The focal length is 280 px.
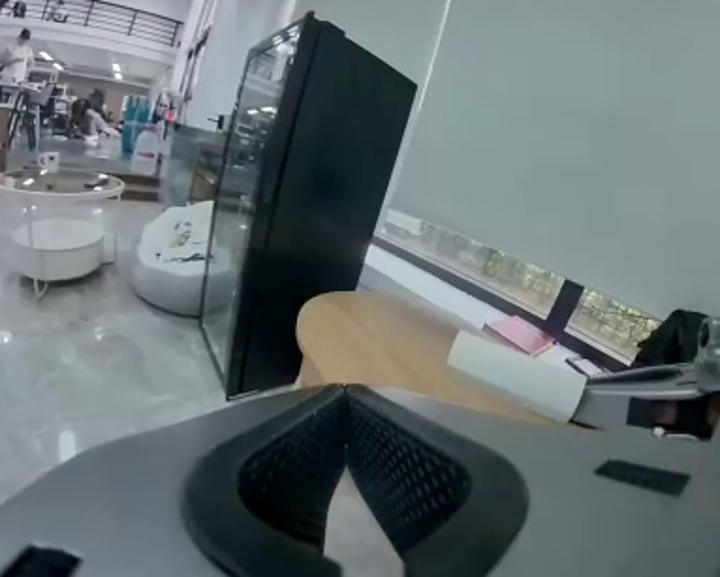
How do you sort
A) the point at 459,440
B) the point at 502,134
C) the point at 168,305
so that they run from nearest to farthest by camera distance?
1. the point at 459,440
2. the point at 502,134
3. the point at 168,305

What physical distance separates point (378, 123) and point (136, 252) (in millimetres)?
1185

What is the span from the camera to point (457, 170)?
3.476ft

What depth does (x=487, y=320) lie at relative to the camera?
0.99 metres

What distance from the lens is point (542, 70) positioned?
77.7 centimetres

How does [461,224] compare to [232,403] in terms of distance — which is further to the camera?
[461,224]

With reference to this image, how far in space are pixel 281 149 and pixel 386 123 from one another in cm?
31.6

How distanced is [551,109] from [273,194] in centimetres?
99.9

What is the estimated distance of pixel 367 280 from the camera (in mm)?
1204

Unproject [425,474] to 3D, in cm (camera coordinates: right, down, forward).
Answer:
(1.9, 5.4, 7.5)

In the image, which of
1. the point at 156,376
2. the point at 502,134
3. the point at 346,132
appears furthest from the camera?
the point at 502,134

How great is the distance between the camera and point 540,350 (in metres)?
0.84

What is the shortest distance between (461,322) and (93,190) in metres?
1.45

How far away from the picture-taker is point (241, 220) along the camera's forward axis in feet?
2.15

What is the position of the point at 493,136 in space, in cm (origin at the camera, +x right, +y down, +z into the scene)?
(52.2, -57.0, 94.6)

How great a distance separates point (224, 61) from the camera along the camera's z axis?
240.1 centimetres

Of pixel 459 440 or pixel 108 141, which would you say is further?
pixel 108 141

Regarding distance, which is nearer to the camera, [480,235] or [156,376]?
[156,376]

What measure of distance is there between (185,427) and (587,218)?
1114mm

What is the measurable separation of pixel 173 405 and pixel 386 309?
680 millimetres

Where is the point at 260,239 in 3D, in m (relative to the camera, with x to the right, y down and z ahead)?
(-0.233, -0.112, 0.632)

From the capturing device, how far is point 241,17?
2.14m

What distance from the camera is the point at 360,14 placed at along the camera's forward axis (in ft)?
4.27
